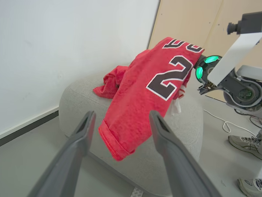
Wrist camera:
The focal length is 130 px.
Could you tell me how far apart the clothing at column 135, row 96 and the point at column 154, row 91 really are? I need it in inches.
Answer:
1.4 inches
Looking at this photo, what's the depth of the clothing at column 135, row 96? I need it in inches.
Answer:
9.9 inches
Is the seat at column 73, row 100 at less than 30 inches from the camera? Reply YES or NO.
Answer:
YES
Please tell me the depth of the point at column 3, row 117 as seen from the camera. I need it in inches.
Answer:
20.4 inches
